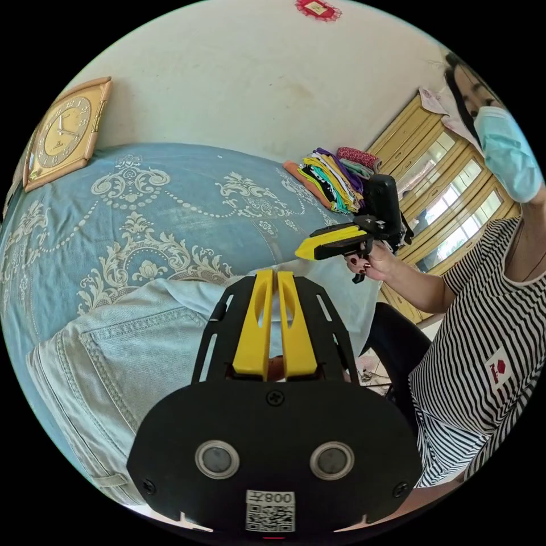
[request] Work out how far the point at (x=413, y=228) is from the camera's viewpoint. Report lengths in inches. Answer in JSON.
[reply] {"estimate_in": 56.8}
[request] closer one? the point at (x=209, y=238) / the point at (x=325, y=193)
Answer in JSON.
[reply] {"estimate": "point at (x=209, y=238)"}
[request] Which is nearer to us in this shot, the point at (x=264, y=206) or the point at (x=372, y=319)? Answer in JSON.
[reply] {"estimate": "point at (x=372, y=319)"}
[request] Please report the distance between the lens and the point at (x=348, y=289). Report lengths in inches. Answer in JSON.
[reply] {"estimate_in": 21.2}
